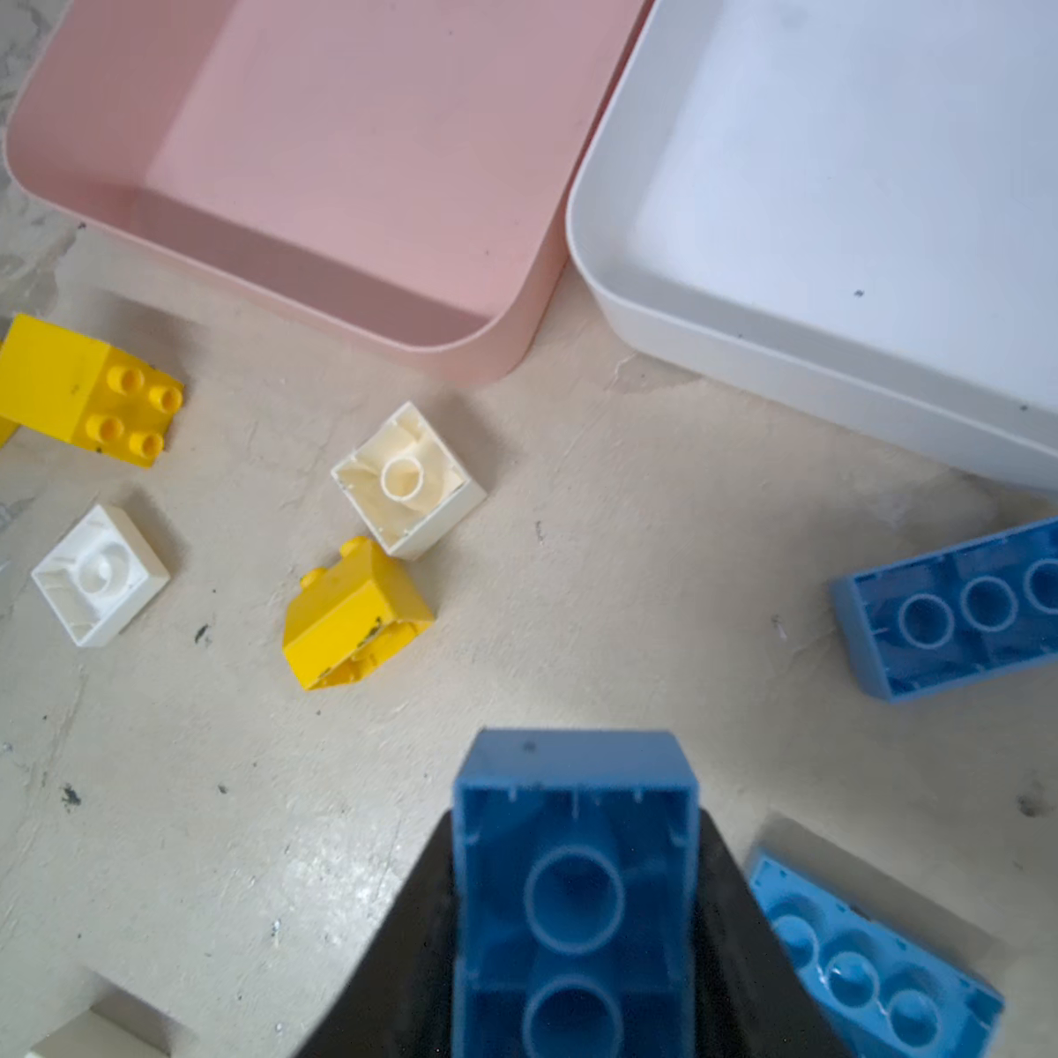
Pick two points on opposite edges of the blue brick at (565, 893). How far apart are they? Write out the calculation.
True span ≈ 3.1 cm
Endpoints: (457, 893), (694, 894)
Span in pixels = √((694 - 457)² + (894 - 893)²) = 237 px
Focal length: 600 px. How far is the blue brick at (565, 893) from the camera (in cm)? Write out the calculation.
Depth = focal length × true span / span in pixels = 600 × 3.1 / 237 = 7.8 cm
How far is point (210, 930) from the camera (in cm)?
18.4
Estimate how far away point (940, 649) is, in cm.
15.7
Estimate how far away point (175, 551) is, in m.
0.207
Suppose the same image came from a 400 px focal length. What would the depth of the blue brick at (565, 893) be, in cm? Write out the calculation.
Depth = focal length × true span / span in pixels = 400 × 3.1 / 237 = 5.2 cm
